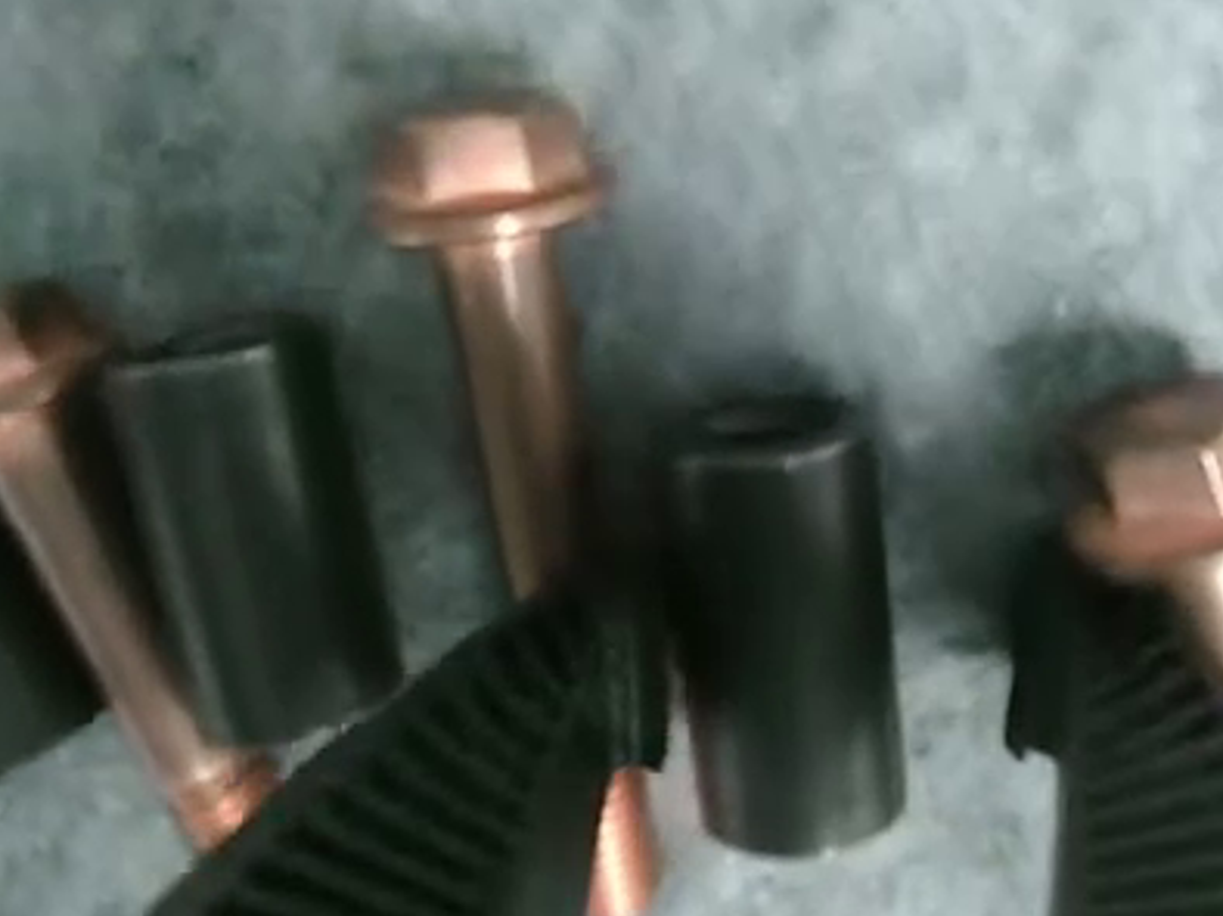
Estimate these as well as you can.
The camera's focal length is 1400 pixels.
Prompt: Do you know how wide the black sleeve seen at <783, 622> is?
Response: 0.017 m

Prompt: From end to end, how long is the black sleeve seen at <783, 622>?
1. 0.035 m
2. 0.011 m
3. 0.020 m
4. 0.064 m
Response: 1

